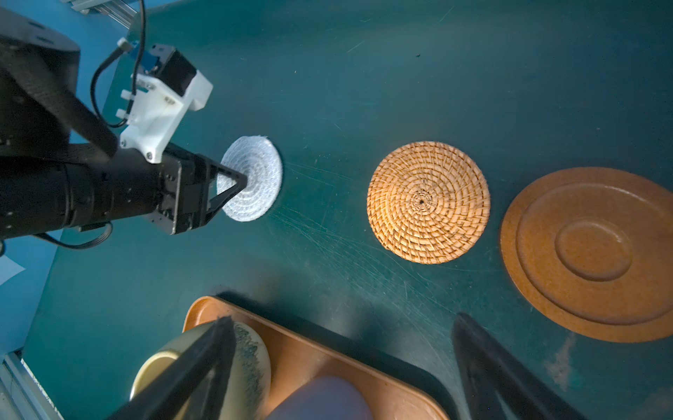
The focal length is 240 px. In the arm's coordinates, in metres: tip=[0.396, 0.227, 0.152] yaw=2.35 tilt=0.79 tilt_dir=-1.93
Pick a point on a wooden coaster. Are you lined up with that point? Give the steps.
Wooden coaster: at (593, 254)
Going straight down, the gripper lands at: (394, 286)
Error right in the image ≈ 0.141 m
Error up in the image ≈ 0.025 m
Image right, in the arm's axes = (cos(yaw), sin(yaw)) = (cos(2.35), sin(2.35)) = (-0.703, 0.711)
Image up, in the arm's axes = (-sin(yaw), cos(yaw)) = (-0.711, -0.703)
Move = error right × image right + error up × image up = 0.141 × (-0.703, 0.711) + 0.025 × (-0.711, -0.703) = (-0.117, 0.083) m
New position = tip + move = (0.396, 0.227) + (-0.117, 0.083) = (0.279, 0.310) m
Distance to move = √((-0.117)² + 0.083²) = 0.143 m
Lined up (within 0.02 m)? 0.143 ≥ 0.02, so no
